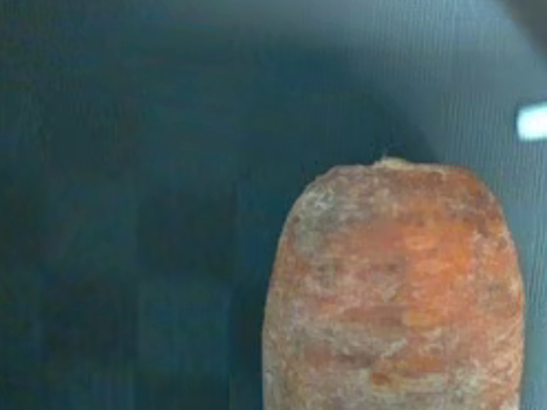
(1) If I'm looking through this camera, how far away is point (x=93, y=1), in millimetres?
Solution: 93
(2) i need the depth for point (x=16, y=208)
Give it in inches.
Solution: 3.9
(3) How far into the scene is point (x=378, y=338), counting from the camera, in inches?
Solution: 2.5
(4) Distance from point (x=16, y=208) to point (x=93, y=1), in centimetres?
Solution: 2.8
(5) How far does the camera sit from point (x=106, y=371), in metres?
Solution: 0.098
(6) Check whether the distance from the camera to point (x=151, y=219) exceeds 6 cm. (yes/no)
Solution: yes
